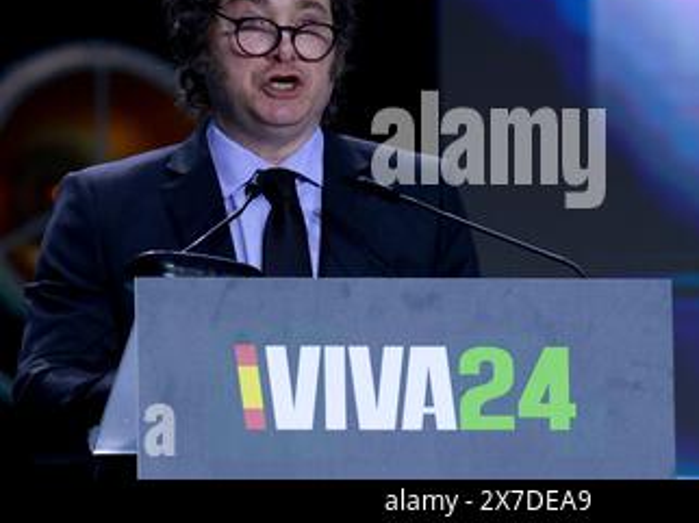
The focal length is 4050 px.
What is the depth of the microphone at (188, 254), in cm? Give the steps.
Opposite edges: (130, 282), (247, 264)
Real size across the line of sight ≈ 17.2 cm
Size in the image = √((247 - 130)² + (282 - 264)²) = 118 px
Depth = focal length × real size / size in the image = 4050 × 17.2 / 118 = 590.3 cm
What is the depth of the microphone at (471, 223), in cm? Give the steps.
Opposite edges: (356, 177), (585, 271)
Real size across the line of sight ≈ 39.2 cm
Size in the image = √((585 - 356)² + (271 - 177)²) = 248 px
Depth = focal length × real size / size in the image = 4050 × 39.2 / 248 = 640.2 cm
